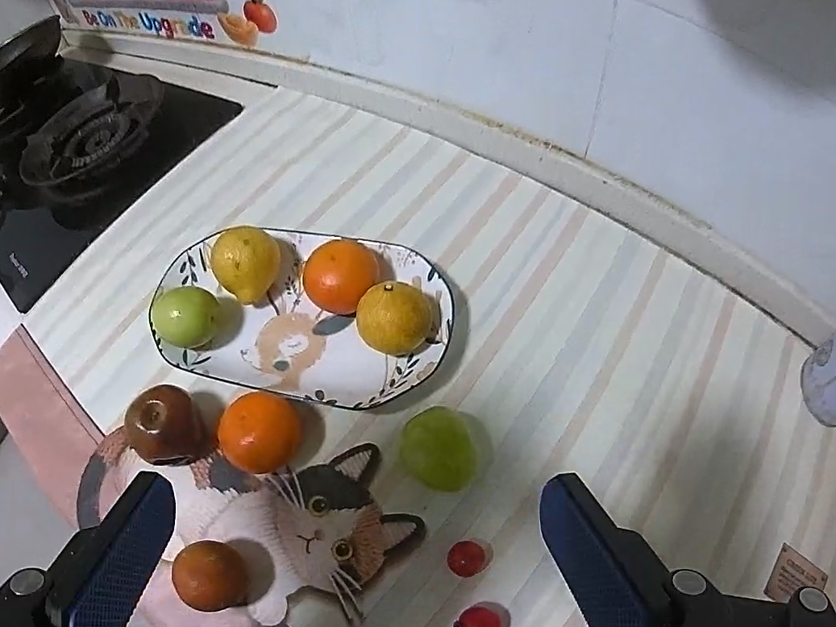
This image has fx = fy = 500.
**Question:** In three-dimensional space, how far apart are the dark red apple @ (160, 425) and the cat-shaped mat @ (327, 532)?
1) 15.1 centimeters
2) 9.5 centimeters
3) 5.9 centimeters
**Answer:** 1) 15.1 centimeters

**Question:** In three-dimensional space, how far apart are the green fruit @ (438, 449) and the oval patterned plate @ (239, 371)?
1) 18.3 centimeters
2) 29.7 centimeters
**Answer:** 1) 18.3 centimeters

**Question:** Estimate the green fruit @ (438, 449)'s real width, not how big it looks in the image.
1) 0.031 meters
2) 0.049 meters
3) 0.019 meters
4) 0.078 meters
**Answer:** 2) 0.049 meters

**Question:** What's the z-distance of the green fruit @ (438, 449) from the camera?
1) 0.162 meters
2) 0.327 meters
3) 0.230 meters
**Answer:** 2) 0.327 meters

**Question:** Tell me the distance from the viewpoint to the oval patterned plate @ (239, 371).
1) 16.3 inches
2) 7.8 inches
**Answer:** 1) 16.3 inches

